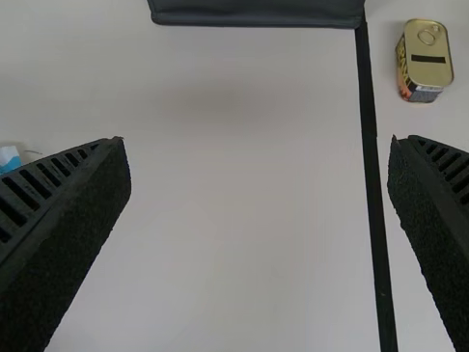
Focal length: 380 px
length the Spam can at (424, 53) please Approx. 11.0 cm.
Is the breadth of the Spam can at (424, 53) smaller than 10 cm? Yes.
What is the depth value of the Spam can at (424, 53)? Approx. 47.3 cm.
